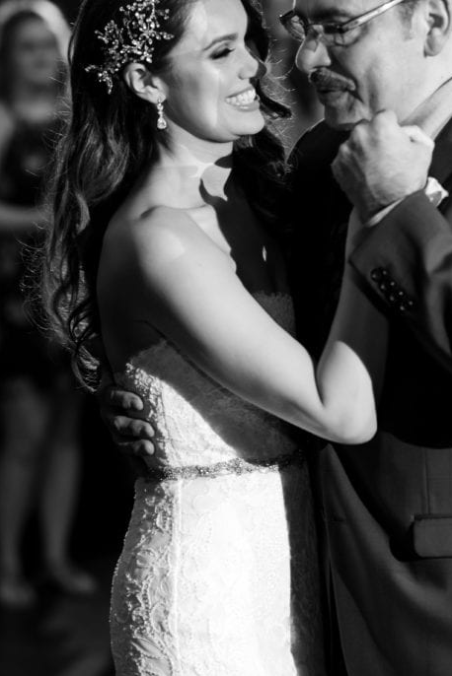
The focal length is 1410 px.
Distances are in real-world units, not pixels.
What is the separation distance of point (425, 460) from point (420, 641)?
280 millimetres

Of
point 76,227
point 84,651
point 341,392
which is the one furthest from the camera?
point 84,651

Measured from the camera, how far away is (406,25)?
85.2 inches

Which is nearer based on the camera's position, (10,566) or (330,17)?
(330,17)

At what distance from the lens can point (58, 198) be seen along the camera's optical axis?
2.50 metres

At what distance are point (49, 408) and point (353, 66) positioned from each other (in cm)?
323

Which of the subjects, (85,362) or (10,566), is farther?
(10,566)

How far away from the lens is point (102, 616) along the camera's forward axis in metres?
4.93

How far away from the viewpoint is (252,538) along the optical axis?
2.35m

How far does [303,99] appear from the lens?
5.20 meters

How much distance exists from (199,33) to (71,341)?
2.20 feet

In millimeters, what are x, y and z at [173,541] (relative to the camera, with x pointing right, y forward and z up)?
(-88, 2343, -338)

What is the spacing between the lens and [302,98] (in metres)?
5.21

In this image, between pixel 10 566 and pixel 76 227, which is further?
pixel 10 566

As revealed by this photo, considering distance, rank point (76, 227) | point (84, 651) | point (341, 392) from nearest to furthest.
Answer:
point (341, 392), point (76, 227), point (84, 651)

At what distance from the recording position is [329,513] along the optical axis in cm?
224

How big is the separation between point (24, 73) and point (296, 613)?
124 inches

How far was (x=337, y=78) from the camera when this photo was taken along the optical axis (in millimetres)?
2221

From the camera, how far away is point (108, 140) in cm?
244

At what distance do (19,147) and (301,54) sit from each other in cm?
295

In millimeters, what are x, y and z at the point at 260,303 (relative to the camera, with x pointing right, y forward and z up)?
(57, 2351, 58)

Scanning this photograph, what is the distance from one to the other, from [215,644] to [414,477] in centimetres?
47

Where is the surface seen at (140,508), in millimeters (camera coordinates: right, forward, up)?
(-146, 2418, -293)
